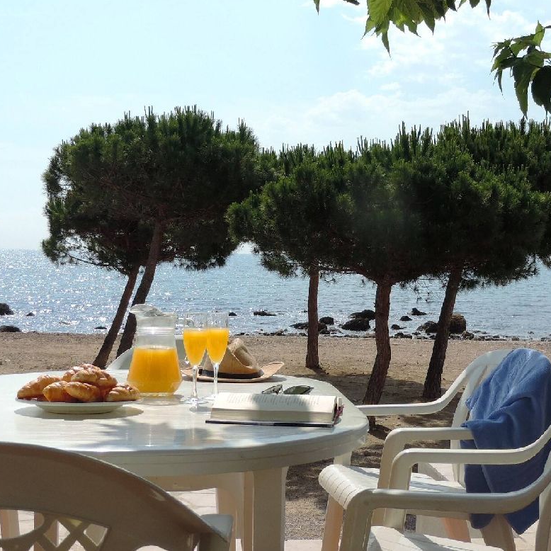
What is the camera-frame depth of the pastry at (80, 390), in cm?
218.2
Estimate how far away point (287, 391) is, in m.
2.54
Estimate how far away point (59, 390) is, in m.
2.20
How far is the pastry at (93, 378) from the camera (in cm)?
223.2
